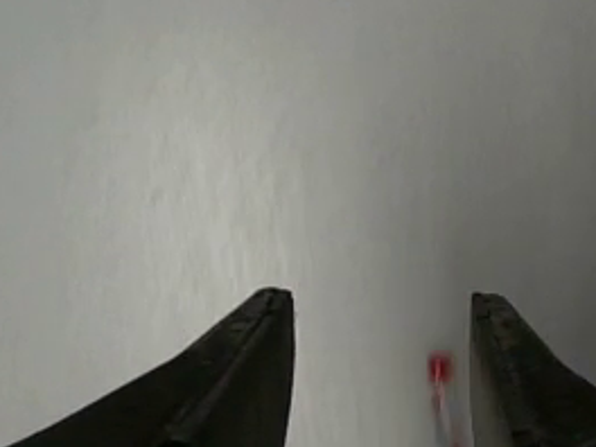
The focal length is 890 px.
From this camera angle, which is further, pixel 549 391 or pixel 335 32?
pixel 335 32

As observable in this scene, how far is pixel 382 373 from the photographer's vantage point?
0.994 feet

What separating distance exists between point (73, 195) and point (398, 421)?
0.135 metres

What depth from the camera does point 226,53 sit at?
12.04 inches

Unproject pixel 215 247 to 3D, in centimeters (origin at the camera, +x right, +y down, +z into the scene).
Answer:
(-2.7, 0.8, 30.8)

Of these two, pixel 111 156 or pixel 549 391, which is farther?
pixel 111 156

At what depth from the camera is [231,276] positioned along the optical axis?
1.010 ft

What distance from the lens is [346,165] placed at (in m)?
0.302

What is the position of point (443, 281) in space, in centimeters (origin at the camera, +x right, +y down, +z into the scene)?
(5.0, 2.0, 30.0)

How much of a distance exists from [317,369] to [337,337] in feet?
0.042

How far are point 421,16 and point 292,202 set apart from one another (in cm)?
7.7

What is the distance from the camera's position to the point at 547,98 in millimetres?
294

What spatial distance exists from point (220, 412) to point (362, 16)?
224mm

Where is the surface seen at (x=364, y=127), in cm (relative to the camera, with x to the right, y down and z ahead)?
(2.3, -3.3, 30.1)

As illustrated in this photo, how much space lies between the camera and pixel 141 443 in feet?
0.281

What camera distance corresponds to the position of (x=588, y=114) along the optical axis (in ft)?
0.961

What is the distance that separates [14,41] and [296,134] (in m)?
0.101

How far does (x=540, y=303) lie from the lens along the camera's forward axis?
0.973 ft

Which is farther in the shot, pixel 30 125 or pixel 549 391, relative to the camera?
pixel 30 125

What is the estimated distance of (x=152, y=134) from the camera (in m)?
0.309

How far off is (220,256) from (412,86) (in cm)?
8.7
